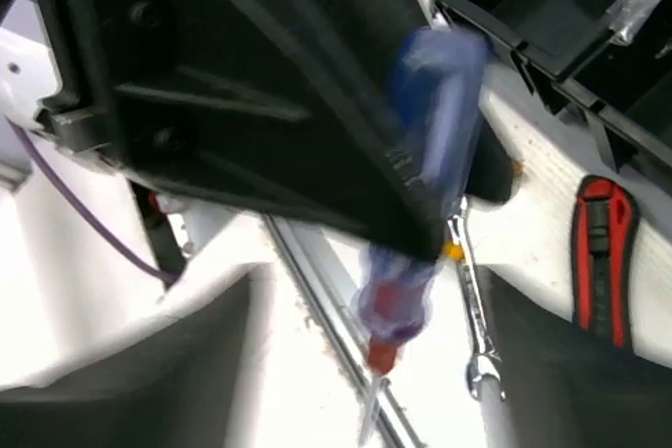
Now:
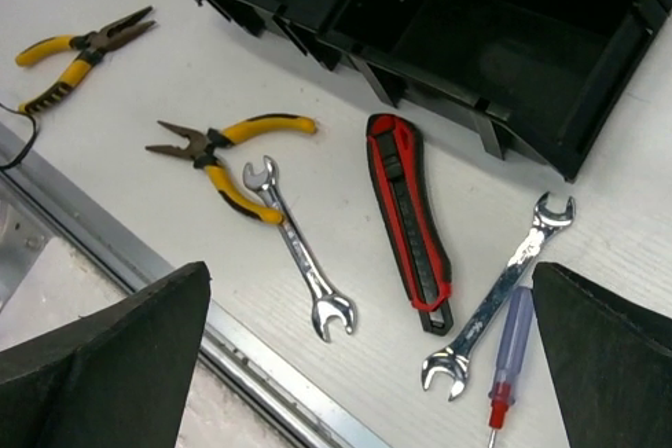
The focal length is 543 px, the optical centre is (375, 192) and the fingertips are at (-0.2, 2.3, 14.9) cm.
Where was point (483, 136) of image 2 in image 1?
out of view
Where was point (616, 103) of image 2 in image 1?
out of view
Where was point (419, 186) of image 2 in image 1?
[623, 268]
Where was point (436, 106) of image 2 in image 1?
[668, 185]
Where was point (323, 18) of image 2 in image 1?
[566, 65]
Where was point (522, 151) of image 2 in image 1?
out of view
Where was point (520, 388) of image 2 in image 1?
out of view
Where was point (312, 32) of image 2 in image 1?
[550, 77]
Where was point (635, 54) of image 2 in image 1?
out of view
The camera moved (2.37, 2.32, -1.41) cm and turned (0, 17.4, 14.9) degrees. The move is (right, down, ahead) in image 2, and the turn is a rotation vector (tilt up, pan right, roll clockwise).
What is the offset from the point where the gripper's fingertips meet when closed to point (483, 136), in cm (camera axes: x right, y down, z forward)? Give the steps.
In image 1: out of view, so can't triangulate
Estimated depth ≈ 33.3 cm
Right of the camera = (x - centre x) * depth / focal length = (483 - 375) * 33.3 / 543 = 6.6 cm
Down from the camera = (y - centre y) * depth / focal length = (136 - 192) * 33.3 / 543 = -3.4 cm
From the fingertips = (right, down, depth) - fingertips = (6.6, -3.4, 33.3) - (-0.2, 2.3, 14.9) = (6.8, -5.7, 18.4) cm
Would closing now pinch that exact spot? no
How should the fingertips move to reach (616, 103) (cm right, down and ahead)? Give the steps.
In image 1: out of view, so can't triangulate
Estimated depth ≈ 32.0 cm
Right of the camera = (x - centre x) * depth / focal length = (616 - 375) * 32.0 / 543 = 14.2 cm
Down from the camera = (y - centre y) * depth / focal length = (103 - 192) * 32.0 / 543 = -5.2 cm
From the fingertips = (right, down, depth) - fingertips = (14.2, -5.2, 32.0) - (-0.2, 2.3, 14.9) = (14.4, -7.5, 17.1) cm
Would closing now pinch that exact spot? no
